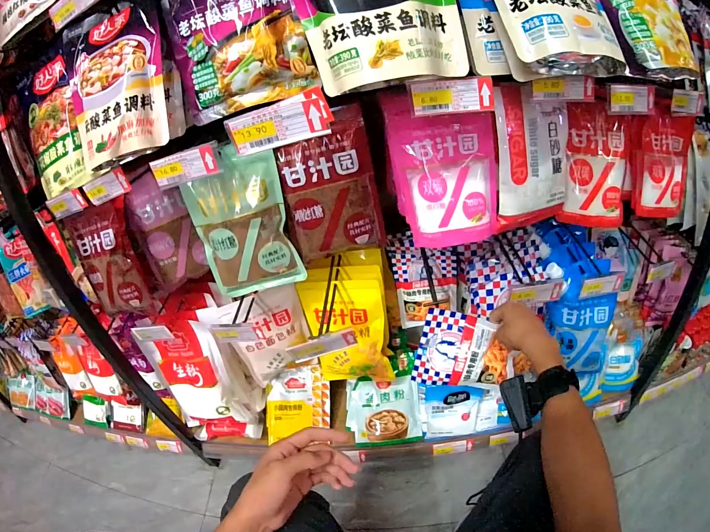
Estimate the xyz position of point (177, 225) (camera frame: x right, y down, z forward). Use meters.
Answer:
(-0.310, -0.073, 0.546)

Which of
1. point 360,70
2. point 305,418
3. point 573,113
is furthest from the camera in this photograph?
point 305,418

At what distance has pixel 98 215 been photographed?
1.520 feet

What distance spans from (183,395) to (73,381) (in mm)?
406

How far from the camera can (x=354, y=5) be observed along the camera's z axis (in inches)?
11.02

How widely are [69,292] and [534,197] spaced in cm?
78.5

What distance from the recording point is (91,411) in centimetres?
78.0

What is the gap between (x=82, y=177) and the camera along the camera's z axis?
403 mm

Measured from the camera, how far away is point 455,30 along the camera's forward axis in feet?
0.957

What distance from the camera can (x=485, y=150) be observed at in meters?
0.450

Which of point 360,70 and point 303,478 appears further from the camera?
point 303,478

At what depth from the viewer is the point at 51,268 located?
425 millimetres

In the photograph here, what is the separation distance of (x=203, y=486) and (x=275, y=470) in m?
0.738

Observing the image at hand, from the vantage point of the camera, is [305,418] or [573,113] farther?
[305,418]

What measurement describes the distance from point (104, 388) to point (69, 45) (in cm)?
79.1

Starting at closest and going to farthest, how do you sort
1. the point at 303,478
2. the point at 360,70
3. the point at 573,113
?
the point at 360,70 → the point at 303,478 → the point at 573,113

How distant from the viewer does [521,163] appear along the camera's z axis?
436 millimetres

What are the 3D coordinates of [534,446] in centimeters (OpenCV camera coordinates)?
(22.7, 21.9, 34.2)

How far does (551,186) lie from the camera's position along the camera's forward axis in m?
0.458

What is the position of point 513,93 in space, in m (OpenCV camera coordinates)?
(0.225, -0.238, 0.400)

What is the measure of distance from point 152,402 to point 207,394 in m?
0.139

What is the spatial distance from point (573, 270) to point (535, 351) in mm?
288
